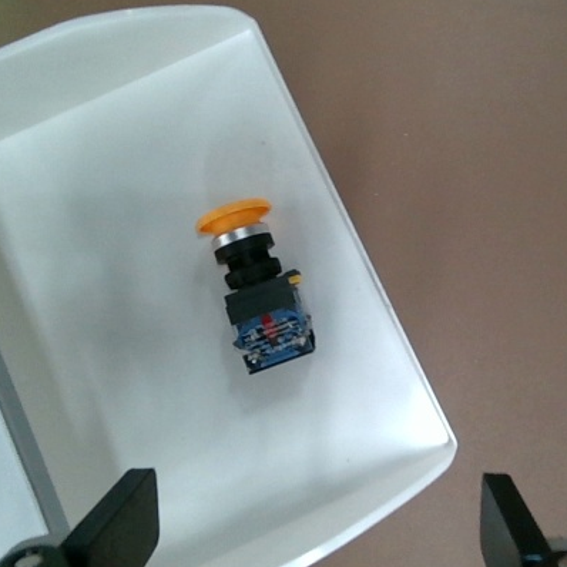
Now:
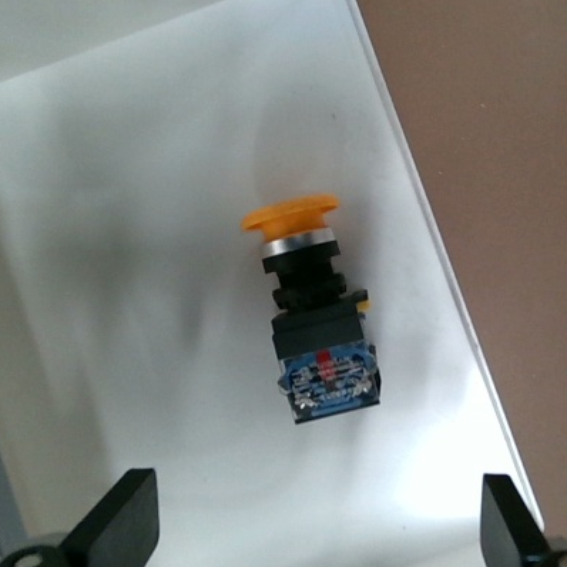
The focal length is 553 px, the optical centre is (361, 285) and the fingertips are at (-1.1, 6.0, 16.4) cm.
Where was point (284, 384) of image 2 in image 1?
[238, 344]
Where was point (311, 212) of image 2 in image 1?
[248, 212]
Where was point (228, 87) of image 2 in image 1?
[179, 128]
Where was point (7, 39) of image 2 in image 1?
[8, 105]
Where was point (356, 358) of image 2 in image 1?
[292, 318]
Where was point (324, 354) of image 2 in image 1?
[266, 317]
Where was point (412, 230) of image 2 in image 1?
[332, 224]
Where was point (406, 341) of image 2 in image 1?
[335, 308]
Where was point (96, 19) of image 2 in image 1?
[73, 86]
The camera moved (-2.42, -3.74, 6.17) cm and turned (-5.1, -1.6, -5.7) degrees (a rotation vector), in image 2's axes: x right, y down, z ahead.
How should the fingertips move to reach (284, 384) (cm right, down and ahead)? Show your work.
In image 1: (238, 344)
Lens distortion: small
With the camera's turn undone = (238, 344) rotated by (5.1, 1.6, 5.7) degrees = (252, 283)
Shift in y = 283 - 384 = -101 px
Pixels from centre = 283 - 285 = -2 px
Depth = (focal length · move down - pixels from centre · move ahead) / shift = (553 · (-3.74) - (-2) · 6.17) / (-101) = (-2068.22 - (-12.34)) / (-101) = -2055.88 / (-101) = 20.4 cm
Right of the camera = (x - centre x) · depth / focal length = (284 - 361) · 20.4 / 553 = -2.8 cm
Down from the camera = (y - centre y) · depth / focal length = (384 - 285) · 20.4 / 553 = 3.7 cm
From the fingertips = (right, down, depth) - fingertips = (-2.8, 3.7, 20.4) - (-1.1, 6.0, 16.4) = (-1.7, -2.3, 4.0) cm
Would the fingertips close on that exact spot? no
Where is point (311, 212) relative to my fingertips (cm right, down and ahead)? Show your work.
In image 1: (248, 212)
Lens distortion: small
With the camera's turn undone = (248, 212) rotated by (5.1, 1.6, 5.7) degrees = (273, 151)
Shift in y = 151 - 212 = -61 px
Pixels from centre = 151 - 285 = -134 px
Depth = (focal length · move down - pixels from centre · move ahead) / shift = (553 · (-3.74) - (-134) · 6.17) / (-61) = (-2068.22 - (-826.78)) / (-61) = -1241.44 / (-61) = 20.4 cm
Right of the camera = (x - centre x) · depth / focal length = (311 - 361) · 20.4 / 553 = -1.8 cm
Down from the camera = (y - centre y) · depth / focal length = (212 - 285) · 20.4 / 553 = -2.7 cm
From the fingertips = (right, down, depth) - fingertips = (-1.8, -2.7, 20.4) - (-1.1, 6.0, 16.4) = (-0.7, -8.7, 4.0) cm
Would the fingertips close on that exact spot? no
